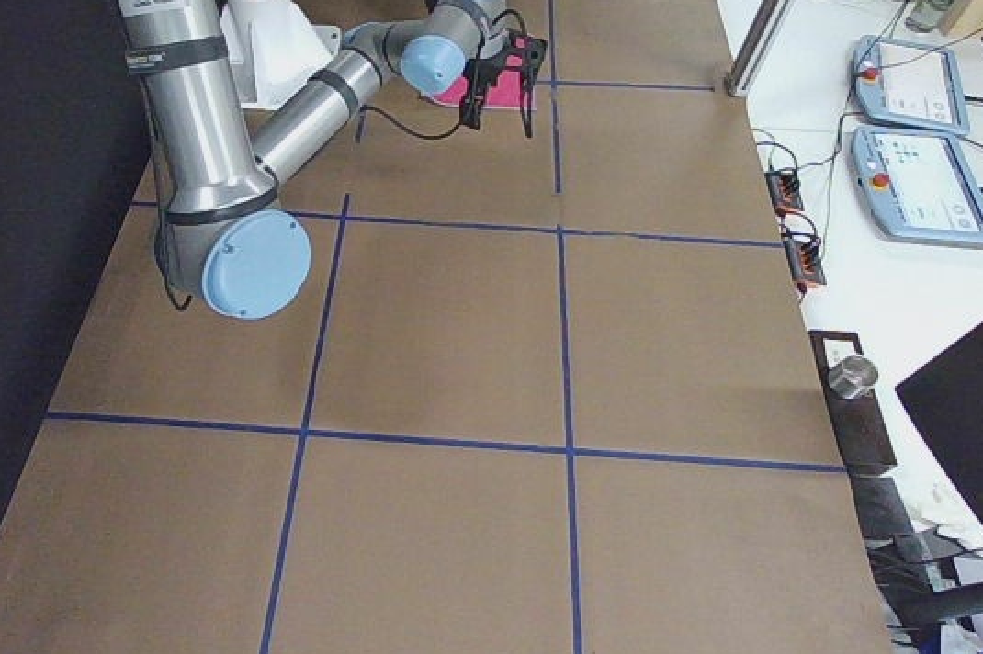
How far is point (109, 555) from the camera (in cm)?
92.7
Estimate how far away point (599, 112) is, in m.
1.412
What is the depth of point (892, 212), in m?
1.353
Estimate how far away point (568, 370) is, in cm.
108.4
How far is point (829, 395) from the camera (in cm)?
107.3
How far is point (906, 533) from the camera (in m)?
1.019
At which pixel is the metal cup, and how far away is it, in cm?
(855, 375), 109.6 cm
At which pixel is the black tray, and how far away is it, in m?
(858, 432), 1.061 m
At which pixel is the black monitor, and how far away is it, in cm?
(965, 406), 89.0 cm
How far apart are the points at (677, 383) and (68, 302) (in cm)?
107.7
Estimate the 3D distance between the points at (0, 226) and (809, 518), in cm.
124.8
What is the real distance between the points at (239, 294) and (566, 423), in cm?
58.1
